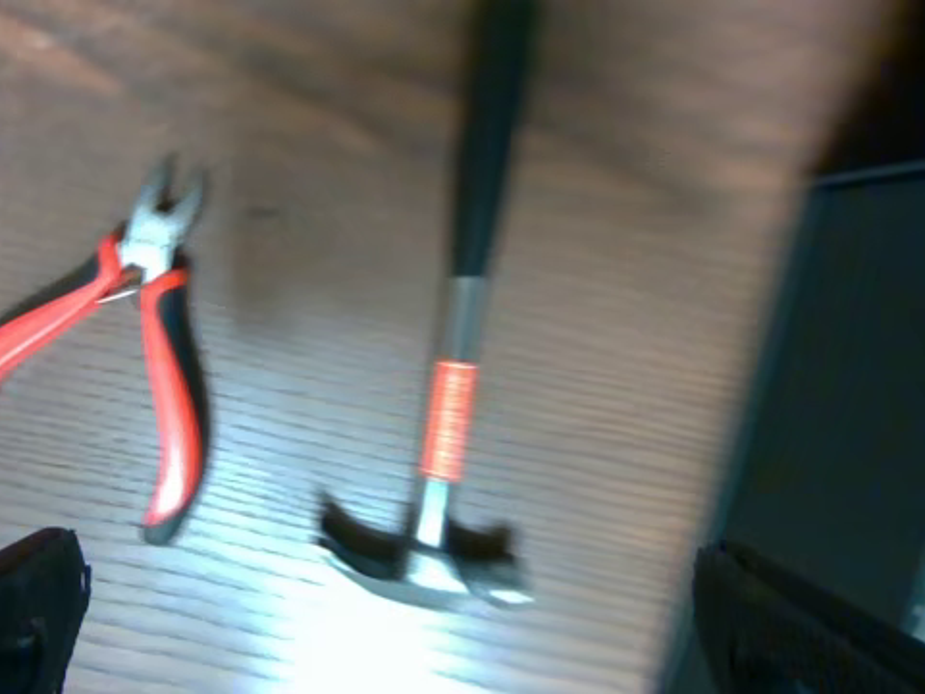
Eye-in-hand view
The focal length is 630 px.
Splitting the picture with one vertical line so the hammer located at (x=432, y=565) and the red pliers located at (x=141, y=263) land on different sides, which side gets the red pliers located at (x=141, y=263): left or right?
left
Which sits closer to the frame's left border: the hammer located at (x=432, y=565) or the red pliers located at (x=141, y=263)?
the red pliers
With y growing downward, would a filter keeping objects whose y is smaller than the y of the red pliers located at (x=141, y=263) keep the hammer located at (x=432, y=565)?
no
